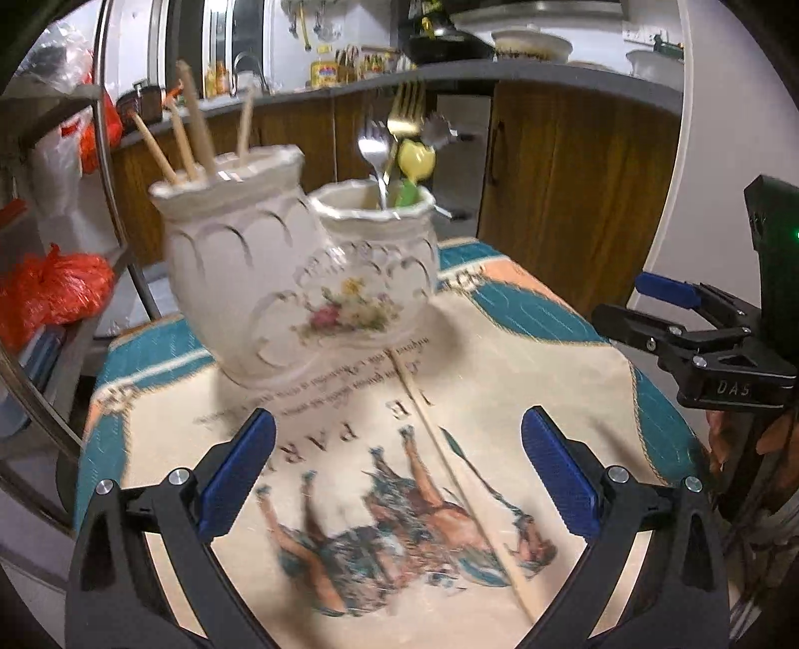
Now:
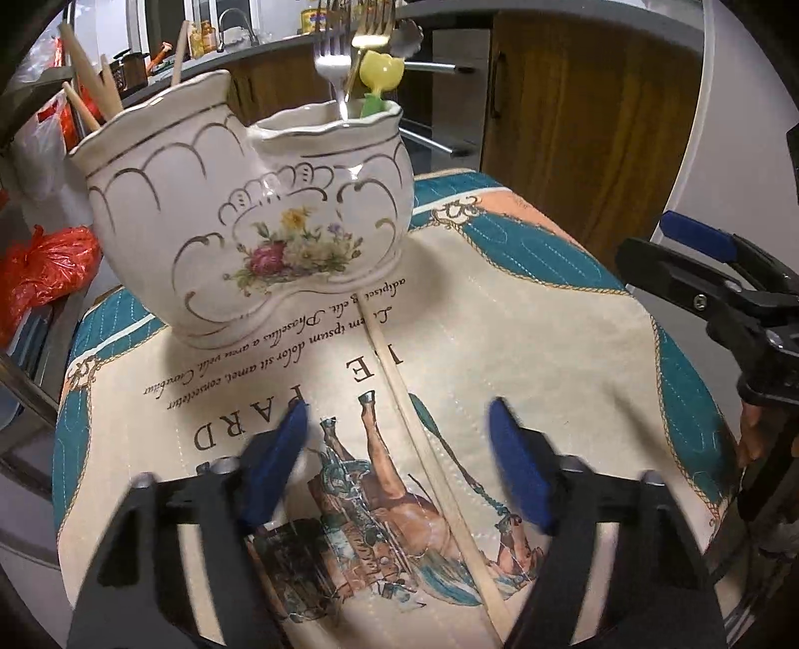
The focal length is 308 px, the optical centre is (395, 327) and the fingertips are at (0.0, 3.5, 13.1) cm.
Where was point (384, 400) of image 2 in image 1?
[420, 433]
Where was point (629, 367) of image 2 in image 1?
[612, 404]
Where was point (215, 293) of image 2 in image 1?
[281, 341]
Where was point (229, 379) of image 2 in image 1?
[283, 416]
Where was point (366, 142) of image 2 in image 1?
[413, 230]
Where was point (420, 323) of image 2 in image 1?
[445, 374]
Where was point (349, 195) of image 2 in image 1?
[397, 272]
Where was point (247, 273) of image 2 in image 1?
[308, 327]
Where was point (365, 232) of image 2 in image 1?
[404, 300]
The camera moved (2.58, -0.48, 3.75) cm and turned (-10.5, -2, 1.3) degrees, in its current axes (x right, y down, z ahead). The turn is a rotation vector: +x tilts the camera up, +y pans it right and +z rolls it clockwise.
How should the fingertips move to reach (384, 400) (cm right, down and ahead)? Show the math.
Same point in image 1: (420, 433)
Lens distortion: small
Without the rotation = (420, 433) rotated by (10.5, 2, -1.3) degrees = (431, 373)
Shift in x = 431 - 384 = 47 px
Pixels from centre = 431 - 395 = 36 px
Depth = (focal length * move right - pixels from centre * move ahead) / shift = (308 * 2.58 - 36 * 3.75) / 47 = (794.64 - 135) / 47 = 659.64 / 47 = 14.0 cm
Right of the camera = (x - centre x) * depth / focal length = (384 - 395) * 14.0 / 308 = -0.5 cm
Down from the camera = (y - centre y) * depth / focal length = (400 - 327) * 14.0 / 308 = 3.3 cm
Offset = (right, down, depth) - fingertips = (-0.5, 3.3, 14.0) - (0.0, 3.5, 13.1) = (-0.5, -0.2, 0.9) cm
Would closing now pinch that exact spot? maybe
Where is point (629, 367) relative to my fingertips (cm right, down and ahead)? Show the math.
Same point in image 1: (612, 404)
Lens distortion: too large to triangulate
Estimated depth ≈ 13.6 cm
Right of the camera ≈ 13.3 cm
Down from the camera ≈ 2.3 cm
Offset = (right, down, depth) - fingertips = (13.3, 2.3, 13.6) - (0.0, 3.5, 13.1) = (13.3, -1.2, 0.5) cm
Would closing now pinch that exact spot? no
